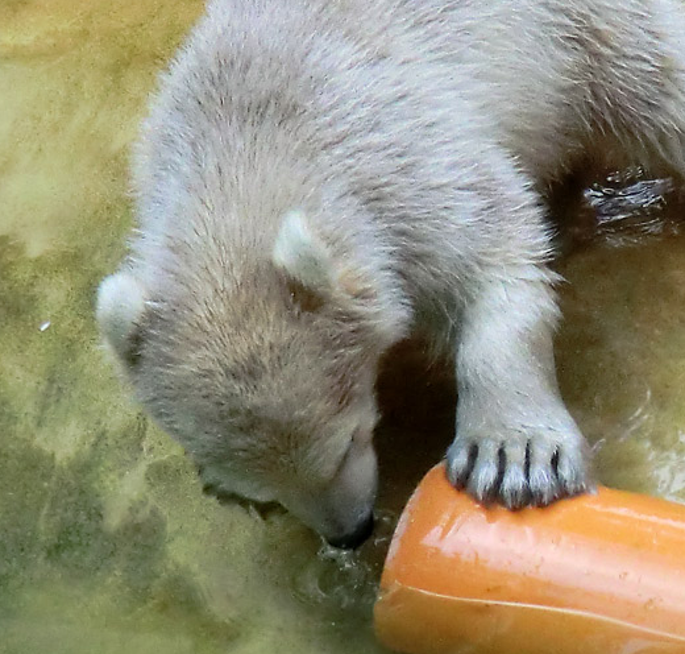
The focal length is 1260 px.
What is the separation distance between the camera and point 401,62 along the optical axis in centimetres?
364

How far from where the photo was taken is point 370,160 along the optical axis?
3.44 metres

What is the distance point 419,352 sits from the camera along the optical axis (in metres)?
4.02

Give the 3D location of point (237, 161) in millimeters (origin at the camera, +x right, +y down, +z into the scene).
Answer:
(-276, -437, 3341)

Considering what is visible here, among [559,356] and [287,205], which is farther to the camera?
[559,356]

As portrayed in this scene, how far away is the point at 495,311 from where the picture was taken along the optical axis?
11.5ft

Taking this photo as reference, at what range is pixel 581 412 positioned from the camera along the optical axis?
3755 mm

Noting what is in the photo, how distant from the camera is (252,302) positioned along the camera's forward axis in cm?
305

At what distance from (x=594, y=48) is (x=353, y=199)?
1153 millimetres

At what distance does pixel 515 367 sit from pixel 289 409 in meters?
0.74

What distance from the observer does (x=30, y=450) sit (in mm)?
3950

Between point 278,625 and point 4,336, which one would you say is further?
point 4,336

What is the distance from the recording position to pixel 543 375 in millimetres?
3500

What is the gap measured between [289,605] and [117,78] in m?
2.45

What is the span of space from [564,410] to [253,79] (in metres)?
1.26

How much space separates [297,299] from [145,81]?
7.39 ft

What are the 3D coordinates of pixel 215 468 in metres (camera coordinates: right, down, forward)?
(-0.32, 0.35, 3.18)

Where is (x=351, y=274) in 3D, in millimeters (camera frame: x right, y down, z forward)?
(22, -133, 3223)

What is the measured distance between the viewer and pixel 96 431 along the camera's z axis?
3964mm

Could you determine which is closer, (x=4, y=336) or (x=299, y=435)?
(x=299, y=435)

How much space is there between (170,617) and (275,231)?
3.73ft
